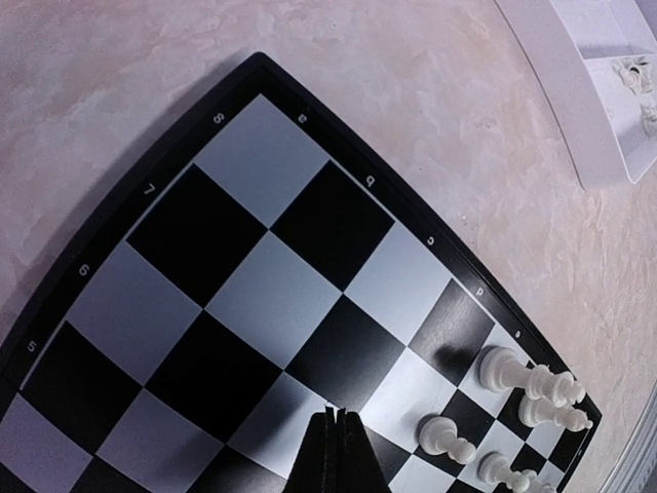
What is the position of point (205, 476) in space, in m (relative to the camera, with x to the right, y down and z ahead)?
(-0.041, 0.075, 0.098)

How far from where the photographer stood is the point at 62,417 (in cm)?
8.4

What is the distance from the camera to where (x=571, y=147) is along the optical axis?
190 mm

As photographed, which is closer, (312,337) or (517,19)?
(312,337)

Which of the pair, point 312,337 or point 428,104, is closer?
point 312,337

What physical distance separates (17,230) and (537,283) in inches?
9.34

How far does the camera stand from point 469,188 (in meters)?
0.160

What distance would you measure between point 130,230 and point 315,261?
59 millimetres

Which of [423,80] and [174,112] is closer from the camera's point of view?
[174,112]

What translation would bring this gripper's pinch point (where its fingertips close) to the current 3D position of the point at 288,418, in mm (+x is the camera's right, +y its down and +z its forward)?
(-15, 5, 14)

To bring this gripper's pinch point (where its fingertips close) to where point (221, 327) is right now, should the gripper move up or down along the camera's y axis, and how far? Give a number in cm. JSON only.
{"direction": "up", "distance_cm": 2.7}

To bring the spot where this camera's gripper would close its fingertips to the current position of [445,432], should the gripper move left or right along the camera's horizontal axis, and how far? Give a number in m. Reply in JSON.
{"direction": "right", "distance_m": 0.042}

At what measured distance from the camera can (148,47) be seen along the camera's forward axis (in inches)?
4.55

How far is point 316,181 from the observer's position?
0.118 metres

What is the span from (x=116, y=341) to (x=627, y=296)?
318mm

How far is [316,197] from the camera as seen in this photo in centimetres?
11.7

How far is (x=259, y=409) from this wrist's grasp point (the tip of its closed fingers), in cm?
2.6

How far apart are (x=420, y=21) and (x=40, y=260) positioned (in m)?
0.202

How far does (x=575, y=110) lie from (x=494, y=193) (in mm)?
90

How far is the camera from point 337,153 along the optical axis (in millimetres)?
121

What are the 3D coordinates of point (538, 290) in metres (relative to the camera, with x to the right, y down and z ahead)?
(0.112, 0.023, 0.173)

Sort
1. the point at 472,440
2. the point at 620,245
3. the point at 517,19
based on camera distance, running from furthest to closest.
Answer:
the point at 620,245
the point at 517,19
the point at 472,440

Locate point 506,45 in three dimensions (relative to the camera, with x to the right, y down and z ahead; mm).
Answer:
(109, -124, 182)

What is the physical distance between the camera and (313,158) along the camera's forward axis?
118mm

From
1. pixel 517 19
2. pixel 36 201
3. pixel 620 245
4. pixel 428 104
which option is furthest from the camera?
pixel 620 245

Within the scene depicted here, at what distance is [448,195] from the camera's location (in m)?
0.155

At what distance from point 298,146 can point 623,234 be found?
25.6 centimetres
